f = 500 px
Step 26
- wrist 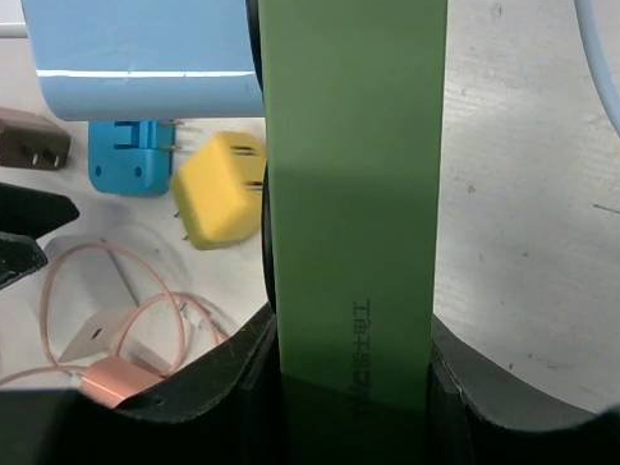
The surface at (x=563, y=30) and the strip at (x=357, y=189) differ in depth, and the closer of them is the strip at (x=357, y=189).
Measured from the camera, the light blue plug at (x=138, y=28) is 0.090m away.
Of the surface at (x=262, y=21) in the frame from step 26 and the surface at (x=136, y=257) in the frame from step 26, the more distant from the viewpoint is the surface at (x=136, y=257) in the frame from step 26.
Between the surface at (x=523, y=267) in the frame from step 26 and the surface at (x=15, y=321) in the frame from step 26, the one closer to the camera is the surface at (x=523, y=267) in the frame from step 26.
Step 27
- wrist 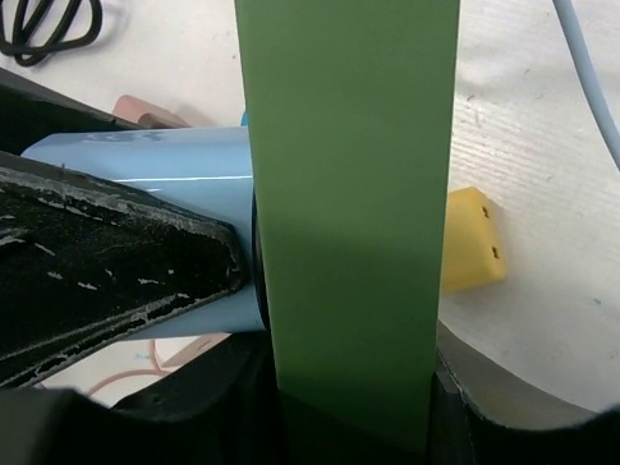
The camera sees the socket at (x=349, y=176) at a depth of 0.076m.
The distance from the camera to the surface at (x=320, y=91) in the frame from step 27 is 0.072m.
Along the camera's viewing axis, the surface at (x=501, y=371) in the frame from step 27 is 0.088m out.
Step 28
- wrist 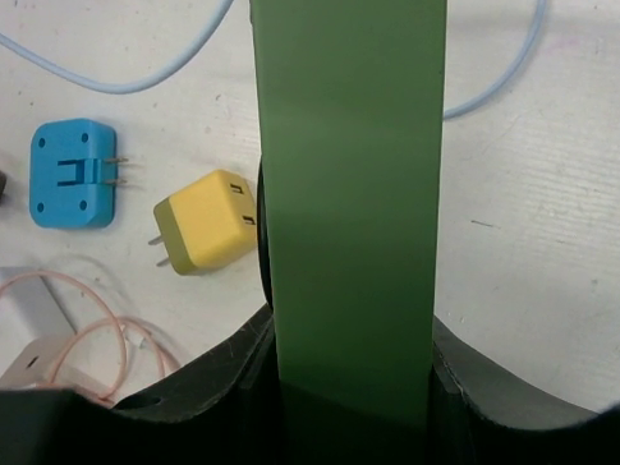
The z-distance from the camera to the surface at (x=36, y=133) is 0.323m.
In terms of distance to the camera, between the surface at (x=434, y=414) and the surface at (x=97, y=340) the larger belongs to the surface at (x=97, y=340).
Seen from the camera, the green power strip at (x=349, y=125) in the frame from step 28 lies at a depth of 0.077m.
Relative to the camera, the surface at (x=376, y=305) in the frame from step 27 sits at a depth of 0.084m.
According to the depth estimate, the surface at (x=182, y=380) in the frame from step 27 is 0.087m from the camera.
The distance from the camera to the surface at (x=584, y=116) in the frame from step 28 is 0.202m.
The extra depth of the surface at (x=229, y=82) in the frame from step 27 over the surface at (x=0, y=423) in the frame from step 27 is 0.292m.
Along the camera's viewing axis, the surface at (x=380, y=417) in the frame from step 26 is 0.094m out.
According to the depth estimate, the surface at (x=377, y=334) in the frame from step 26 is 0.089m from the camera.
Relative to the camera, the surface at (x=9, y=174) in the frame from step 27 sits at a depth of 0.080m.
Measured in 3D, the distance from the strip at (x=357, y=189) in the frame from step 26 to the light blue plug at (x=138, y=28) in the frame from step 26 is 0.048m.
